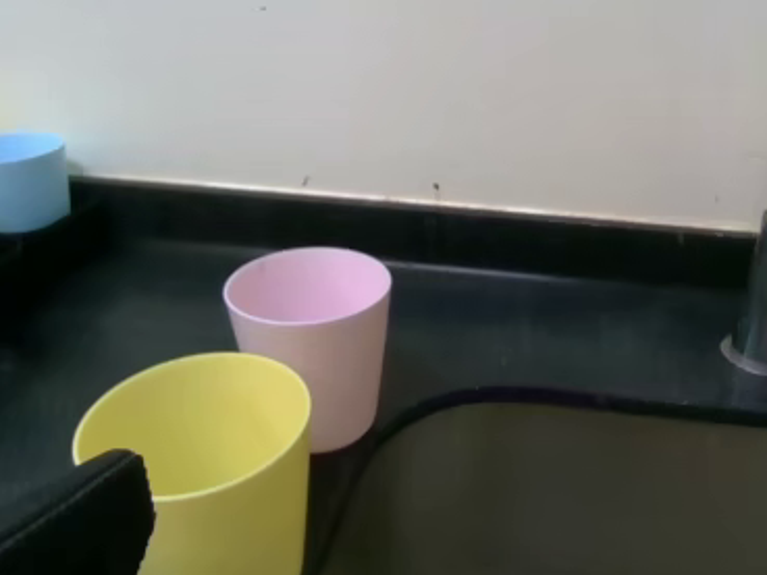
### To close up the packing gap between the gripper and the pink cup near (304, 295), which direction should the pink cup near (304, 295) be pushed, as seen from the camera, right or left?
right

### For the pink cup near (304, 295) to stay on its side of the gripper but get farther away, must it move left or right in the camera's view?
left

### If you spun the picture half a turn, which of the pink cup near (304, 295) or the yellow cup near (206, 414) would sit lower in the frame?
the pink cup

